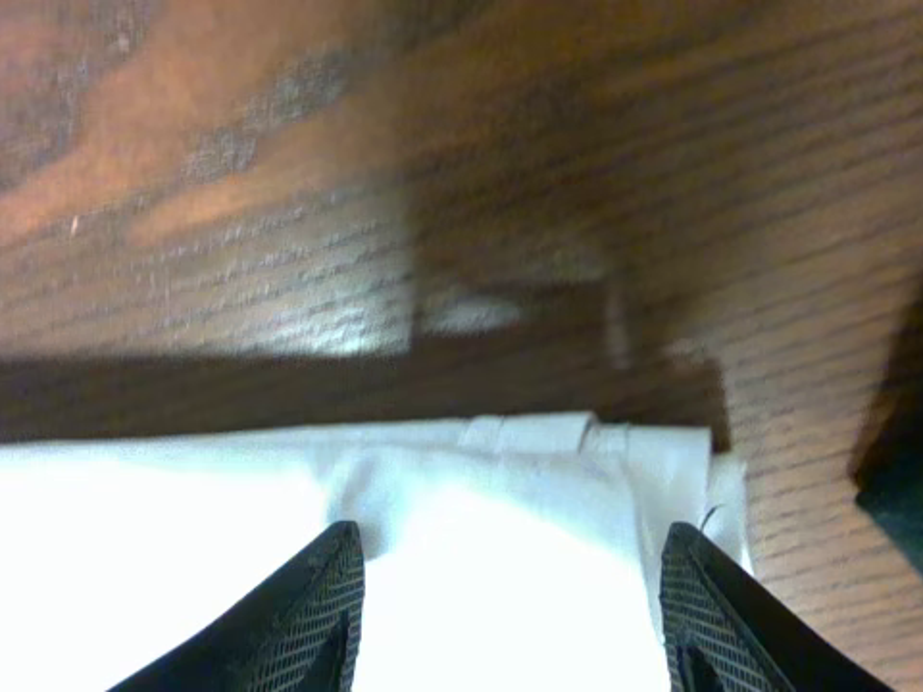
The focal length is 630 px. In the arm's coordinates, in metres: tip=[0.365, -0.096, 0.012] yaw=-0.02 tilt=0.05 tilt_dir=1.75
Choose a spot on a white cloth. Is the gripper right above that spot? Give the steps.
White cloth: pixel (89, 544)
Where the gripper would land: (513, 500)
Gap right in the picture ~ -0.085 m
Gap up in the picture ~ -0.017 m
Picture right, in the arm's axes = (cos(yaw), sin(yaw)) = (cos(-0.02), sin(-0.02)) = (1.000, -0.020)
Picture up, in the arm's axes = (-sin(yaw), cos(yaw)) = (0.020, 1.000)
Move = gap right * picture right + gap up * picture up = -0.085 * (1.000, -0.020) + (-0.017) * (0.020, 1.000) = (-0.085, -0.015) m
New position = tip + move = (0.365, -0.096) + (-0.085, -0.015) = (0.280, -0.111) m
Distance to move = sqrt((-0.085)**2 + (-0.015)**2) = 0.086 m
Lined up (within 0.02 m)? 0.086 >= 0.02, so no
